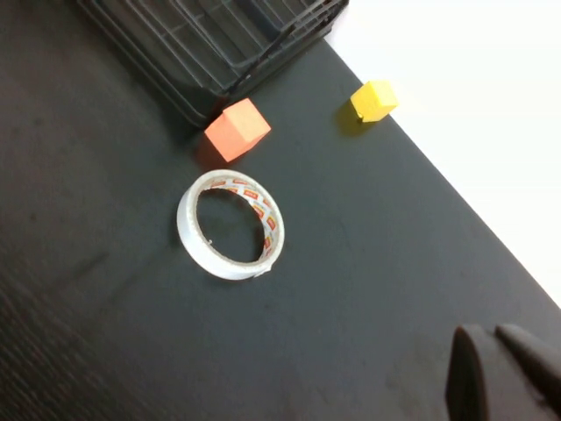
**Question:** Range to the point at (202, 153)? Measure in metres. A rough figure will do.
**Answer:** It's 0.49 metres away.

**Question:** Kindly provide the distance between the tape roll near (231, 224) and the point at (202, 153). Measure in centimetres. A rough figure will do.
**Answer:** Roughly 7 centimetres.

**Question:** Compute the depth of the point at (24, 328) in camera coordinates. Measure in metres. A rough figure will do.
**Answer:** Approximately 0.34 metres.

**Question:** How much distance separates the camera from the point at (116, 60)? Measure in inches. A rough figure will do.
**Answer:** Around 19 inches.

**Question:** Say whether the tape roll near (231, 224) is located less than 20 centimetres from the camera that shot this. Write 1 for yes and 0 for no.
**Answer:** 0

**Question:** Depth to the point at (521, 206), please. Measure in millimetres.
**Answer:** That's 720 millimetres.

